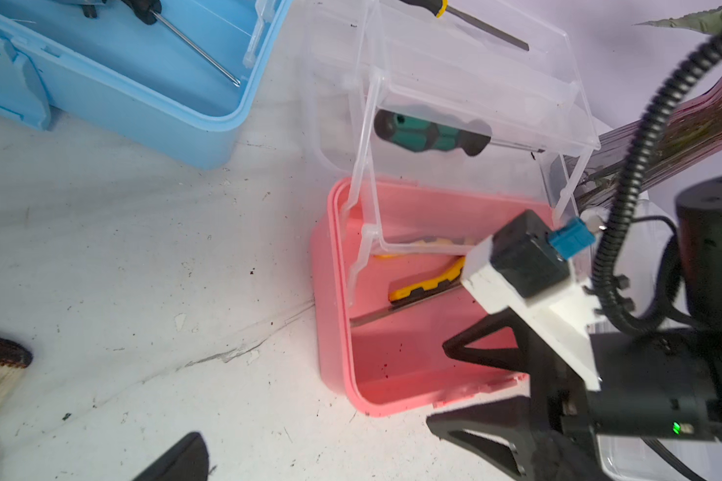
fingertip-to-blue toolbox located at (118, 94) distance = 23.4 cm
